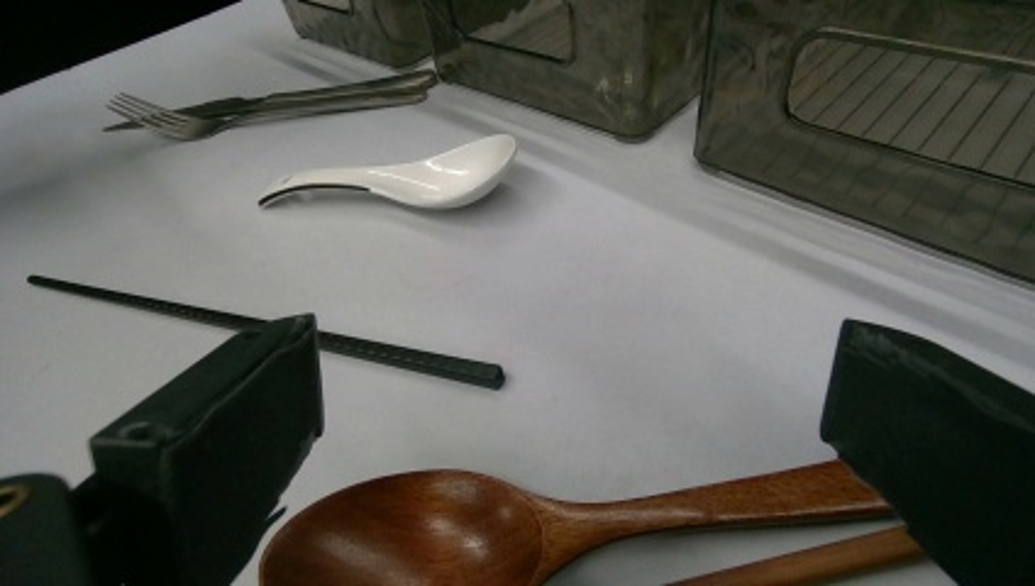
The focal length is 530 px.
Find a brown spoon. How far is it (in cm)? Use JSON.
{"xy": [425, 528], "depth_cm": 13.0}
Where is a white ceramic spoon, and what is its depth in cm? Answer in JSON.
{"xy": [443, 181], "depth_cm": 22.5}
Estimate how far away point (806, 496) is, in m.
0.12
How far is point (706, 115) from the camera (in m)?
0.20
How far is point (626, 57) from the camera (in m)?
0.22
